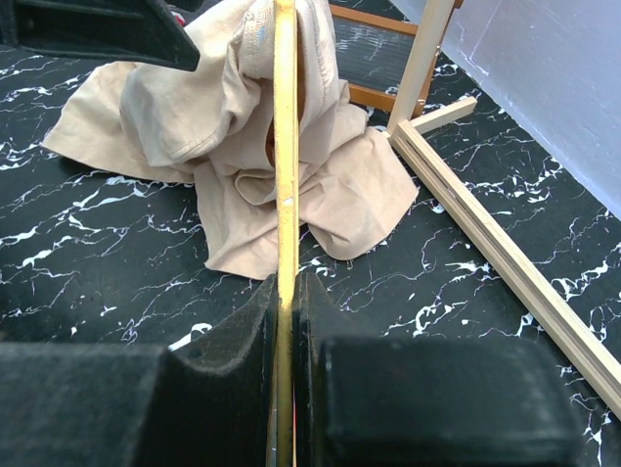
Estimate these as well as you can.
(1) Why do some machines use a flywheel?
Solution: A flywheel stores rotational energy and smooths out changes in speed.
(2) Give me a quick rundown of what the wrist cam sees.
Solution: The dark gripper jaws are at the bottom of the frame, with a long yellowish strip running up from between them. Behind it, a crumpled beige cloth lies on a black floor with white marble-like veins. Light wooden bars and part of a wood-framed item are near a pale wall on the right.
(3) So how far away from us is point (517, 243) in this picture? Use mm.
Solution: Point (517, 243) sits about 446 millimeters away.
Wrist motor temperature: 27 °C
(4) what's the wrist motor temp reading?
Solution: 27 °C
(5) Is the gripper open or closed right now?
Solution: Closed on a thin yellowish strip
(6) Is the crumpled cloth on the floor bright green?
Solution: No, it's beige
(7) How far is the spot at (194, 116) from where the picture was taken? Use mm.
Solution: About 293 millimeters.
